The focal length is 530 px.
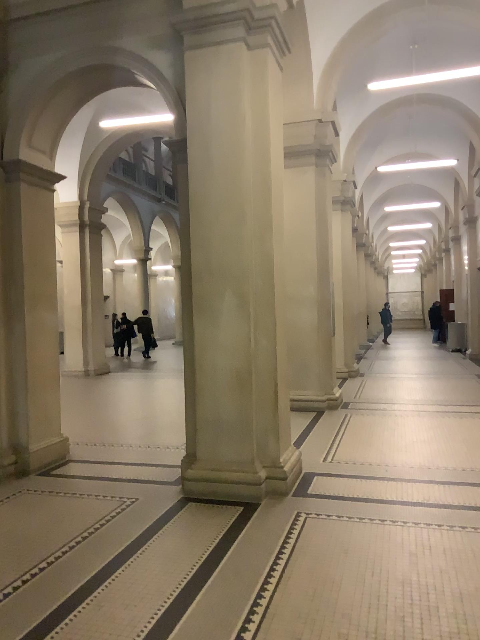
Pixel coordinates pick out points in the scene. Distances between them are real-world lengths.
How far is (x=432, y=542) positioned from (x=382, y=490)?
927mm

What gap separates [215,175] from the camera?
15.2ft

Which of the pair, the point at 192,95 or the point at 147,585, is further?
the point at 192,95

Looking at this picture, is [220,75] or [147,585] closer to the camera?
[147,585]

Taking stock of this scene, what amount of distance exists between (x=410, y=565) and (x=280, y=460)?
1.67 metres

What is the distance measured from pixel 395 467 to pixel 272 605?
2399mm

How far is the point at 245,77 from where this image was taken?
475cm

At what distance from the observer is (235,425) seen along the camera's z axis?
15.1 ft

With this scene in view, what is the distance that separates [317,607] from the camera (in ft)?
9.30

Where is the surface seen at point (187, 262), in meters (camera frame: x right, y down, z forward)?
(-0.47, -0.46, 4.79)

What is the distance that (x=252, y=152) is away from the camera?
4.72 metres

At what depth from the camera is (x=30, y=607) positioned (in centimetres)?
291

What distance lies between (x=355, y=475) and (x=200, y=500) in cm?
143

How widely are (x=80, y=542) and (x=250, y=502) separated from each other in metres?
1.37

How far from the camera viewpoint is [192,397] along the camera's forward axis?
15.4ft

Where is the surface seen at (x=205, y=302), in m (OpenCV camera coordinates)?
(-0.30, -0.09, 4.69)

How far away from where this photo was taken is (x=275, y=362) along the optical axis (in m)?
4.76

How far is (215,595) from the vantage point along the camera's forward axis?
9.82 feet

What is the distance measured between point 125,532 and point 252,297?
2.10 meters

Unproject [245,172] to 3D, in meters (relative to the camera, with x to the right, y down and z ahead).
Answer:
(0.05, -1.24, 4.67)
